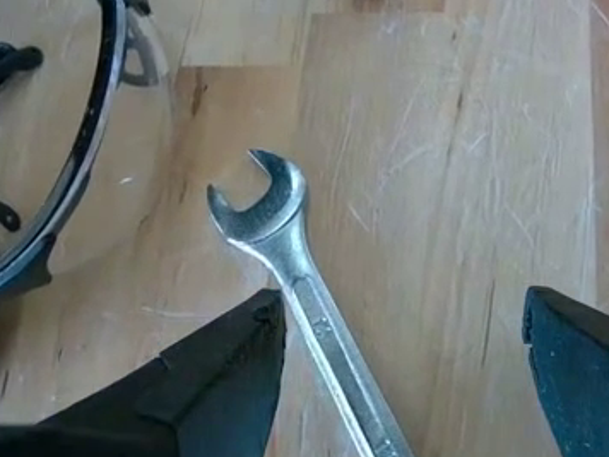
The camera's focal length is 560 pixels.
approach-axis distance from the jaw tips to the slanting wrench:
49 millimetres
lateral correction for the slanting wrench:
left
